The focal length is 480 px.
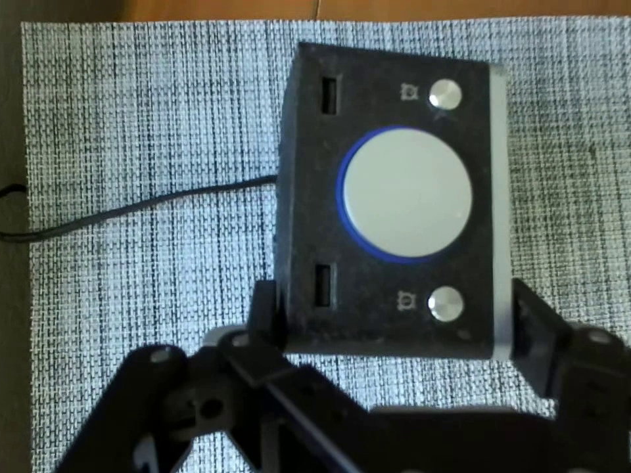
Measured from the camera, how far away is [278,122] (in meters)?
0.22

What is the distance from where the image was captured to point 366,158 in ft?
0.49

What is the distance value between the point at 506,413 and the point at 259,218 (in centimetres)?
13.7

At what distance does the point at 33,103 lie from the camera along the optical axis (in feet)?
0.66

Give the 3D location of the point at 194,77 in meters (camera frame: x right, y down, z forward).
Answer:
(-0.054, -0.071, 0.213)

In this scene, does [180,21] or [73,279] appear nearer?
[73,279]

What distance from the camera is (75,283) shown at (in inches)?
7.72

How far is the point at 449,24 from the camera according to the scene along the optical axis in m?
0.23

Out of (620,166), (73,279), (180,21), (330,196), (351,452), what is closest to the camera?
(351,452)

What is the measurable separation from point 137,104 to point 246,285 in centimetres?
9.2

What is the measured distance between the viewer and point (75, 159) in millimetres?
202

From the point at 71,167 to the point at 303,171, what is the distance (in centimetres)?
11.3

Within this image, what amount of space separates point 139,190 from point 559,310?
198 mm

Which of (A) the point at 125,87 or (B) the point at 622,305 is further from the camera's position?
(B) the point at 622,305

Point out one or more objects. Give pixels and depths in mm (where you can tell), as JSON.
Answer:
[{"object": "black cord", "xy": [150, 203]}, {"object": "black gadget", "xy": [373, 283], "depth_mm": 144}]

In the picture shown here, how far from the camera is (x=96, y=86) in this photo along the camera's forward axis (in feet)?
0.68

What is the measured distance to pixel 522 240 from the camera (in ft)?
0.75

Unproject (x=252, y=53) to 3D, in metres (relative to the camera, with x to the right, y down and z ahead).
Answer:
(-0.029, -0.083, 0.218)
